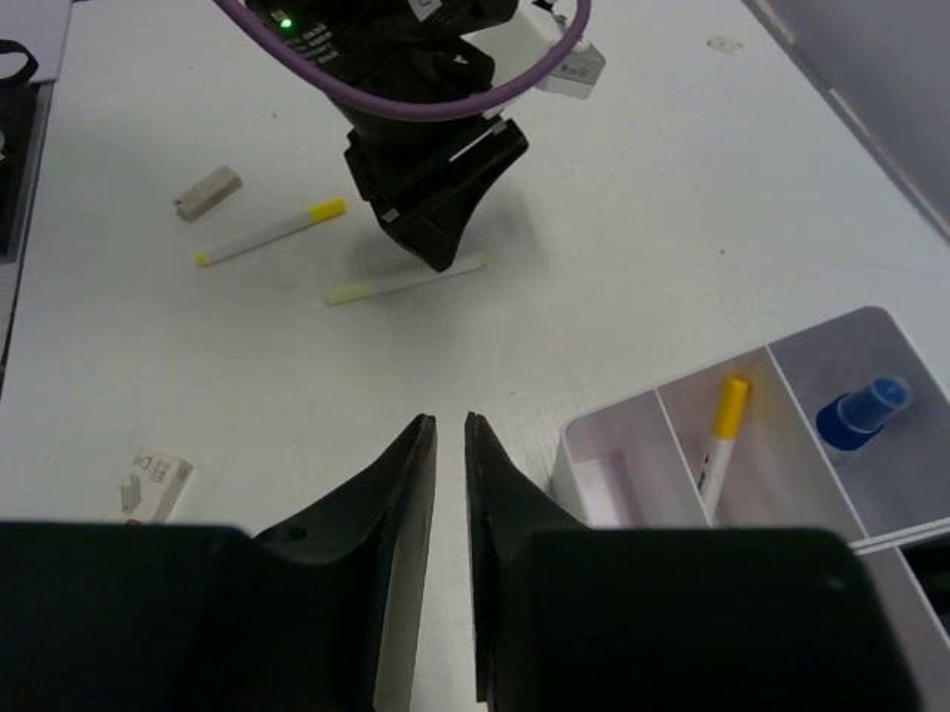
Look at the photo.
* **fingertip-to-yellow cap seen at (x=736, y=389) distance (centimetres):** 19.5
* **left/right shift for the white eraser block seen at (x=146, y=496) (centimetres):** 19.2 left
